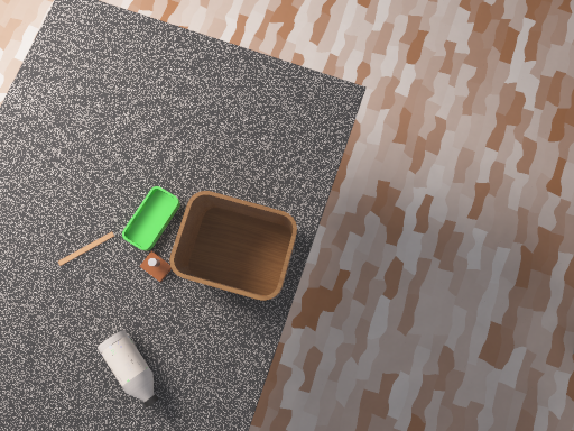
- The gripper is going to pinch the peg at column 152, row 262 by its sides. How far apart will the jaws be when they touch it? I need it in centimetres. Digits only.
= 1.9
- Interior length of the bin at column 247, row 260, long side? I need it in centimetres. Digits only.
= 22.3
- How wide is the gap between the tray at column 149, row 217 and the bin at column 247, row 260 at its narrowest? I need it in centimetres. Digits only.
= 5.8
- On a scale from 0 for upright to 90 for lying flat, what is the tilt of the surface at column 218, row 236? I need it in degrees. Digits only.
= 90
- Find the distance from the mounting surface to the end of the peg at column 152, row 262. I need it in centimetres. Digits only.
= 3.3
